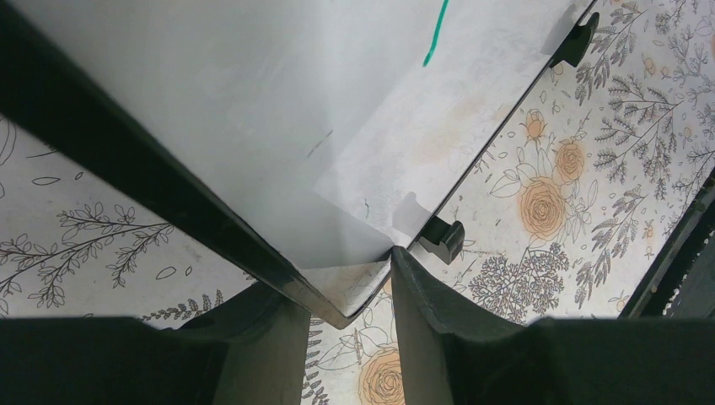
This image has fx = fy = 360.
Camera-to-point at [171, 34] range, in centimetres? Looks like 3.5 centimetres.
How far is the point at [377, 381] from the point at [445, 326], in centimetres? I'd say 14.3 centimetres.
What's the z-distance of the point at [459, 301] from the camera, in centimetres? Maybe 8.9 centimetres.
the depth at the point at [679, 139], in centimetres? Close to 29.3 centimetres.
So how far is the point at [506, 148] from the point at [679, 139], in centimetres? I'd say 18.1 centimetres.
What's the range from the camera to the point at [506, 148], in centimetres? Roughly 22.9 centimetres from the viewpoint.
When you look at this photo, can you tell me which of the two, the point at [377, 381] or the point at [445, 326], is positioned farther away from the camera that took it? That would be the point at [377, 381].
